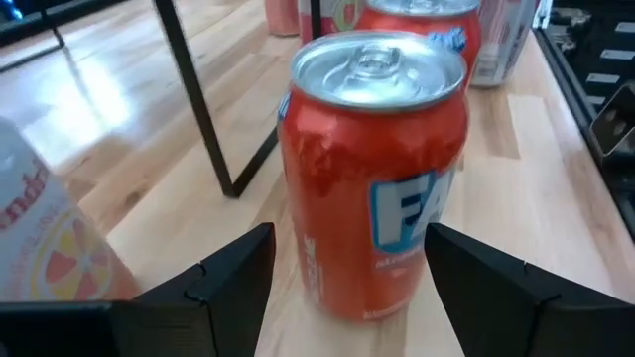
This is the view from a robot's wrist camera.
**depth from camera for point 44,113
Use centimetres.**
31.7cm

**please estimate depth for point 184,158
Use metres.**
0.265m

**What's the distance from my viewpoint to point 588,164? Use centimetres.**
25.9cm

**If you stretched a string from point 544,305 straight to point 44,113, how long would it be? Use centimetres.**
41.8cm

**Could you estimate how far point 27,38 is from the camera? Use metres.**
0.475m

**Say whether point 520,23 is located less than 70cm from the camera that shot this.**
Yes

